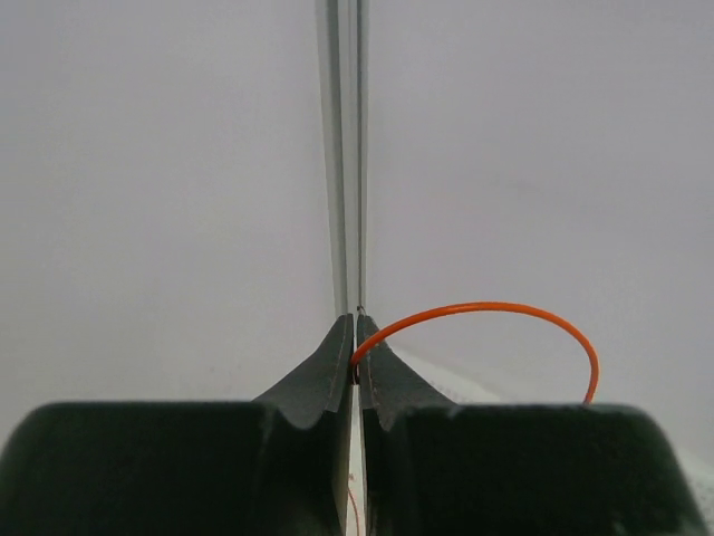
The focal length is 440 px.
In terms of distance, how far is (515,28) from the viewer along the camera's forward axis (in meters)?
0.28

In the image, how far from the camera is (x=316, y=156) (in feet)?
1.29

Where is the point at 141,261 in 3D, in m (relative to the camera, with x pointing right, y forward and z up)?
(-0.132, 0.263, 0.008)

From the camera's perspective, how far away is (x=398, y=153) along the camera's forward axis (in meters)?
0.39

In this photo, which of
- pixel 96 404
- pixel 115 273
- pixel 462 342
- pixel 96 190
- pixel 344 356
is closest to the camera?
pixel 96 404

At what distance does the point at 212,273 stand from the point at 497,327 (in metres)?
0.30

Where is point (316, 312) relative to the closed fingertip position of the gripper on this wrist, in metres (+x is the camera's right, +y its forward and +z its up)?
(-0.049, 0.368, -0.026)

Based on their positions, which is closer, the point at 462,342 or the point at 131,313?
the point at 131,313

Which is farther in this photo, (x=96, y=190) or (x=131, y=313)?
(x=131, y=313)

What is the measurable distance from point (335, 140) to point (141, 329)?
0.22 m

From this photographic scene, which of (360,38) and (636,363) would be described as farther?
(636,363)

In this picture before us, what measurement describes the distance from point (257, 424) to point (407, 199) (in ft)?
1.31

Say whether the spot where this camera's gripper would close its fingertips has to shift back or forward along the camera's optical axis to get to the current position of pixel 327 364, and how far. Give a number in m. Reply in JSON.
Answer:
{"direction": "back", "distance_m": 0.050}

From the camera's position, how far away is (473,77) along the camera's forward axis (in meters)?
0.32

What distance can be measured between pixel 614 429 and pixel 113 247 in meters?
0.26

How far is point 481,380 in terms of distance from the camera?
1.788 ft

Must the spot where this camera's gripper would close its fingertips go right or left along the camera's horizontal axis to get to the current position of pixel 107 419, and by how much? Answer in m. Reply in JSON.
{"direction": "left", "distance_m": 0.017}

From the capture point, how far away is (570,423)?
3.2 centimetres

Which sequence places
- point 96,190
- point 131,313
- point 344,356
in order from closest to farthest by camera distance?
point 344,356, point 96,190, point 131,313

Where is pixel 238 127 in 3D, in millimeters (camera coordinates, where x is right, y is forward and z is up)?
(-82, 295, 99)

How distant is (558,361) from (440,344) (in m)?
0.14

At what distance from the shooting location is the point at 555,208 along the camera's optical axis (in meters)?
0.35

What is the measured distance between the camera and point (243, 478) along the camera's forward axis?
1.18 inches

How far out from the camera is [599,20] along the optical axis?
10.16 inches

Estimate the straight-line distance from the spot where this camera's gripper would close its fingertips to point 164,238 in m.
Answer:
0.18

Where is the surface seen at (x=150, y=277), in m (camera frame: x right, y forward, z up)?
(-0.131, 0.273, -0.002)

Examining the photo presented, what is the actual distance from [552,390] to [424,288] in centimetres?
18.7
